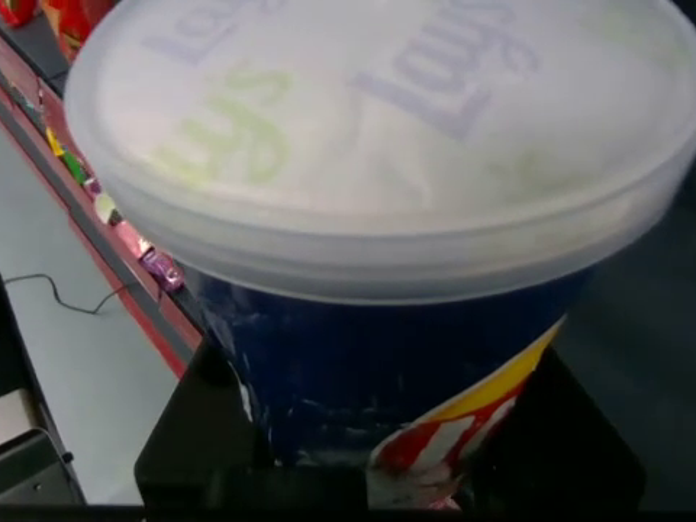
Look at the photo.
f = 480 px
From where the camera sits, does point column 119, row 338 lie nearer than point column 587, row 326?
No.
camera to point column 135, row 312 distance pls
[centimetres] Round it. Don't use digits.
One hundred thirty centimetres.
How far from the camera would you say point column 680, row 324 is in centimetres? Round it. Don't use digits.
Twenty-nine centimetres.
How far from point column 119, row 338 is point column 115, row 289 in centimetres? Round it. Don't use digits.
Sixteen centimetres.
Estimate depth: point column 36, row 300. [centimetres] Round it. Don't use digits.
One hundred thirty-nine centimetres.
Is point column 148, row 403 set back farther from the camera than point column 115, row 289?
No.
